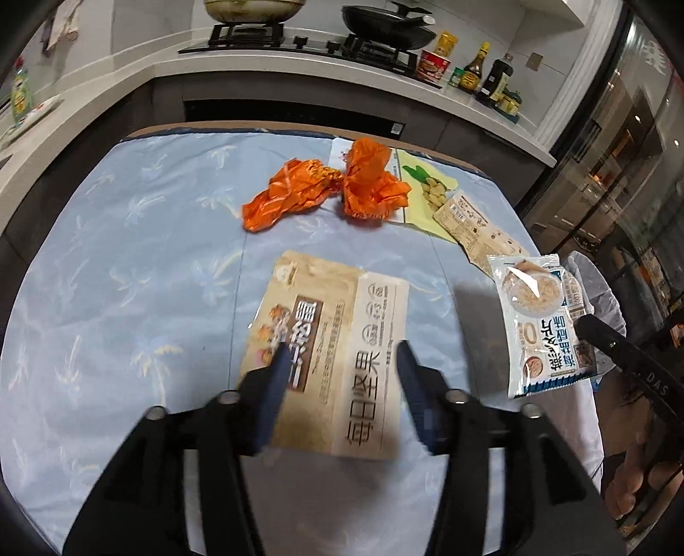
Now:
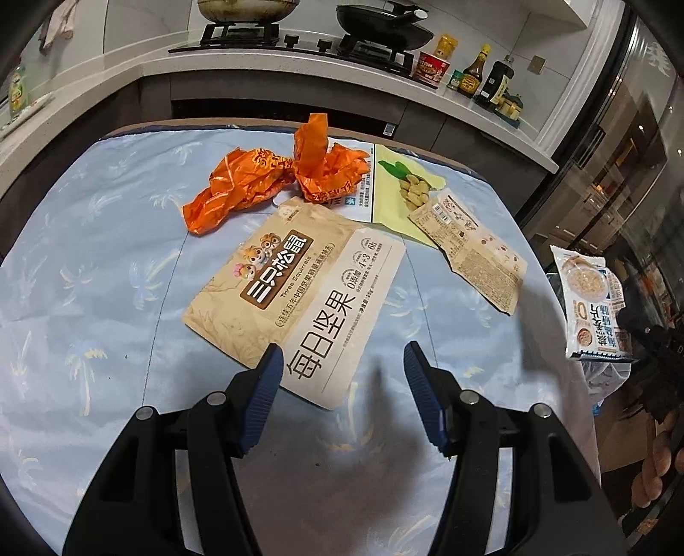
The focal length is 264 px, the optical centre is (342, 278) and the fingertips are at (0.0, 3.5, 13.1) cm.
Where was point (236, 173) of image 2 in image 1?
[292, 181]
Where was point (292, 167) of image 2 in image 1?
[341, 179]
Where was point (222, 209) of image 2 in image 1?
[278, 211]
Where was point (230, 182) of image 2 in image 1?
[287, 188]
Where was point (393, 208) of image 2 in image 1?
[419, 210]
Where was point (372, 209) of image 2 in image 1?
[404, 211]
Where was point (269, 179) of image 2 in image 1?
[319, 187]
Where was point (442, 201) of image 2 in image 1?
[457, 201]
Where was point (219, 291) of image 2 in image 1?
[291, 282]
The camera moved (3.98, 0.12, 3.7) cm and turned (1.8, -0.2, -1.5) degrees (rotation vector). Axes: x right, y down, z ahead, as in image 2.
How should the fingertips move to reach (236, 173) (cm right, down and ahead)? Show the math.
In image 1: (292, 181)
Lens distortion: too large to triangulate
Estimated depth ≈ 17.0 cm
Right of the camera ≈ -7.7 cm
Down from the camera ≈ -7.6 cm
Offset = (right, down, depth) − fingertips = (-7.7, -7.6, 17.0) − (0.0, 3.5, 13.1) = (-7.7, -11.1, 3.9) cm
Would closing now pinch that exact spot? no
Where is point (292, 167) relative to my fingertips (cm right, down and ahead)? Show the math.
In image 1: (341, 179)
Lens distortion: small
Without the rotation = (341, 179) rotated by (-1.8, 0.2, 1.5) degrees = (344, 188)
Parallax in x = 344 − 292 = 52 px
Pixels from centre = 344 − 342 = 2 px
Depth = (focal length × move right − pixels from centre × move ahead) ÷ parallax = (264 × 3.98 − 2 × 3.7) ÷ 52 = (1050.72 − 7.4) ÷ 52 = 1043.32 ÷ 52 = 20.1 cm
Right of the camera ≈ -4.1 cm
Down from the camera ≈ -9.0 cm
Offset = (right, down, depth) − fingertips = (-4.1, -9.0, 20.1) − (0.0, 3.5, 13.1) = (-4.1, -12.5, 7.0) cm
Would closing now pinch that exact spot? no
